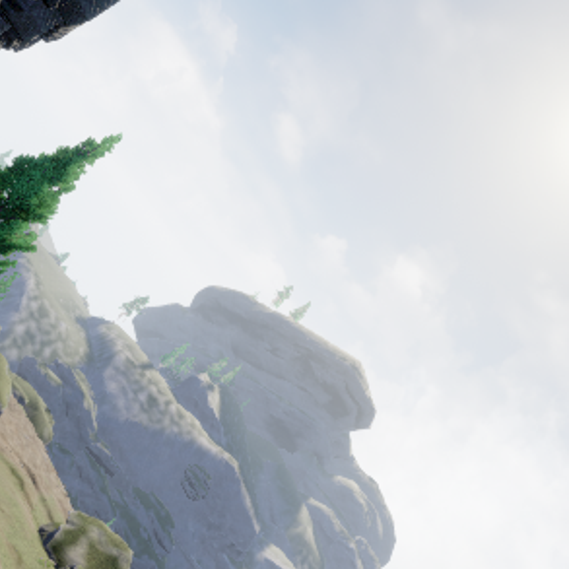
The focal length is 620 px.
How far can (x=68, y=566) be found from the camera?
155 ft

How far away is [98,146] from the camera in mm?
17861

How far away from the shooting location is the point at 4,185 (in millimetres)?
16992

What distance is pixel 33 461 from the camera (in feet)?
232
